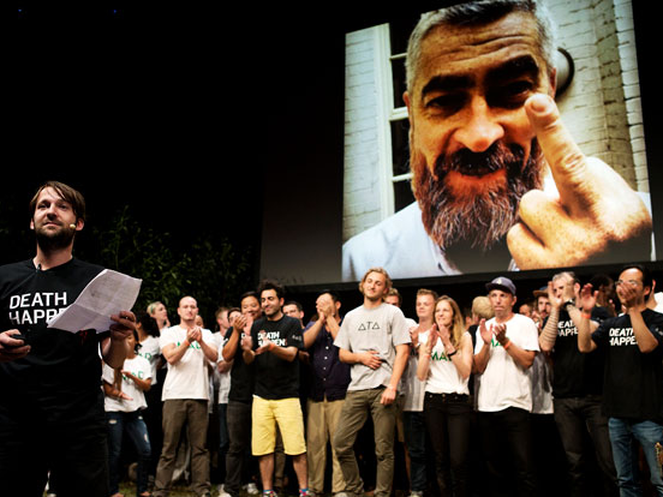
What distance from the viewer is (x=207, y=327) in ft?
26.9

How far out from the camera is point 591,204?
5.97 meters

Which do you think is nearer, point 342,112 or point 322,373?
point 322,373

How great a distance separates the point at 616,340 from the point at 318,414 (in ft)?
8.24

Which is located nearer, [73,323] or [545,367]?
[73,323]

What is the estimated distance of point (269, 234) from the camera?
26.5 feet

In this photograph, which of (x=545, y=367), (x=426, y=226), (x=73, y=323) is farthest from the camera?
(x=426, y=226)

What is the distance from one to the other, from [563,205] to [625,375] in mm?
2747

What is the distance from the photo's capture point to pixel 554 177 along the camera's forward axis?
622 cm

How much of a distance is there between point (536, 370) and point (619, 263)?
180cm

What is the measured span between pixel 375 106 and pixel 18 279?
5824 mm

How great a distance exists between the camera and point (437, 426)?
443 centimetres

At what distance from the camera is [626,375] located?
3697 millimetres

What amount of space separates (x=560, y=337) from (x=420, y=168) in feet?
10.4

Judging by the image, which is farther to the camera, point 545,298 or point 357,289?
point 357,289

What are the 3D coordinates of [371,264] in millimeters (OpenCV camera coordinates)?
(474, 191, 7160)

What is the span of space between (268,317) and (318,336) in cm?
57

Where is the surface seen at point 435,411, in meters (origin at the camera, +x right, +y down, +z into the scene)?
(0.76, 1.19, 4.45)

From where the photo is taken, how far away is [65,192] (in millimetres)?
2231

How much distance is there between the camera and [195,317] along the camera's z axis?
5281 millimetres

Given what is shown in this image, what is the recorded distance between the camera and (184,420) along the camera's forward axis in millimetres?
4988

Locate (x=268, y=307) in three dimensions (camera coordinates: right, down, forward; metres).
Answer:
(-0.52, 0.49, 4.97)

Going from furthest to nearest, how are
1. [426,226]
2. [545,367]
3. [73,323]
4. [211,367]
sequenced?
[426,226], [211,367], [545,367], [73,323]
